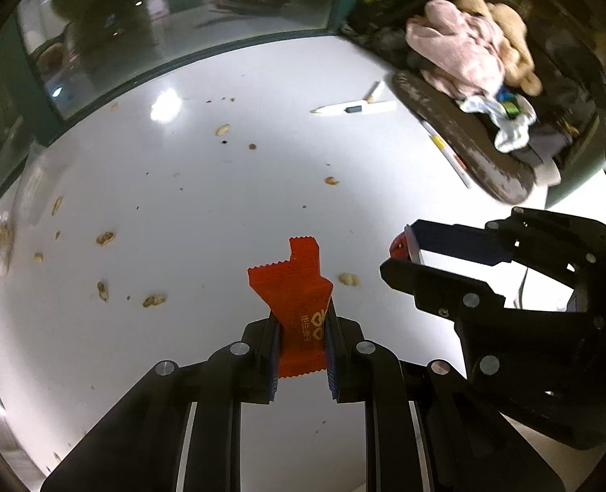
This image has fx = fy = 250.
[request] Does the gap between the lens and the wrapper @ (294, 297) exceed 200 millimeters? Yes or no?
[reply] No
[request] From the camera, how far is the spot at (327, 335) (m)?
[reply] It's 0.091 meters away.
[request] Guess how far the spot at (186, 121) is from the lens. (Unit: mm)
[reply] It's roughly 337 millimeters from the lens.
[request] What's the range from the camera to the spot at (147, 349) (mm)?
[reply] Somewhere near 213 millimeters.
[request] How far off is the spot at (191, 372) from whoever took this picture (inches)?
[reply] It's 2.7 inches away.
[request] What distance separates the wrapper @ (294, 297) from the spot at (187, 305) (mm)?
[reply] About 185 millimeters apart.
